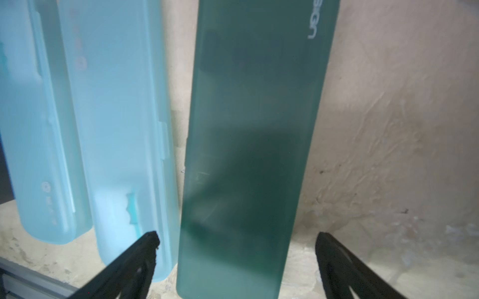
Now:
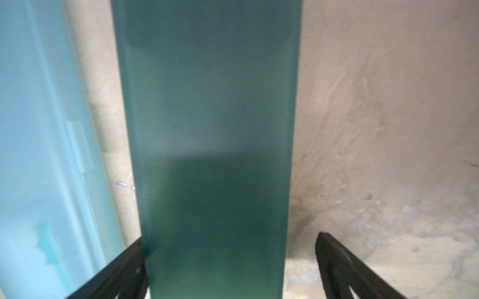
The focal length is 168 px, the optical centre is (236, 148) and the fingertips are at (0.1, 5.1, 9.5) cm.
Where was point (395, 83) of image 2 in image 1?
[435, 104]
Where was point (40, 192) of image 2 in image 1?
[134, 170]
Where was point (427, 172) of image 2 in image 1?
[473, 193]
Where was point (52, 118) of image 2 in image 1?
[150, 119]
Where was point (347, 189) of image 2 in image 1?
[382, 200]
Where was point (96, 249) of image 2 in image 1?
[163, 218]
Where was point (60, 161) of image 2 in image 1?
[150, 149]
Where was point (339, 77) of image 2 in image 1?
[377, 98]
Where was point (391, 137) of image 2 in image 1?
[430, 154]
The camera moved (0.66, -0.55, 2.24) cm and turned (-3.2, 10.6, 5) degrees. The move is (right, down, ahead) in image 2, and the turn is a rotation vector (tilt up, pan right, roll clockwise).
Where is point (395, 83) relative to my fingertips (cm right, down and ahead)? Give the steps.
Match in image 1: (435, 104)
Lens distortion: small
With the camera's turn undone = (435, 104) rotated by (3.2, -10.6, -5) degrees = (372, 89)
Shift in x = 372 - 395 = -23 px
Pixels from centre = 372 - 236 = 136 px
Depth = (focal length · move right - pixels from centre · move ahead) / shift = (168 · 0.66 - 136 · 2.24) / (-23) = (110.88 - 304.64) / (-23) = -193.76 / (-23) = 8.4 cm
Right of the camera ≈ 8.0 cm
Down from the camera ≈ -3.1 cm
From the fingertips = (right, down, depth) - fingertips = (8.0, -3.1, 8.4) - (0.1, 5.1, 9.5) = (7.9, -8.2, -1.1) cm
Between the fingers? no
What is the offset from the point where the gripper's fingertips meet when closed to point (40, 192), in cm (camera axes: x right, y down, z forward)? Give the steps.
Match in image 1: (134, 170)
Lens distortion: small
With the camera's turn undone = (134, 170) rotated by (3.2, -10.6, -5) degrees = (89, 174)
Shift in x = 89 - 40 = 49 px
Pixels from centre = 89 - 236 = -147 px
Depth = (focal length · move right - pixels from centre · move ahead) / shift = (168 · 0.66 - (-147) · 2.24) / 49 = (110.88 - (-329.28)) / 49 = 440.16 / 49 = 9.0 cm
Right of the camera ≈ -10.5 cm
Down from the camera ≈ 2.2 cm
From the fingertips = (right, down, depth) - fingertips = (-10.5, 2.2, 9.0) - (0.1, 5.1, 9.5) = (-10.6, -2.9, -0.5) cm
Between the fingers? no
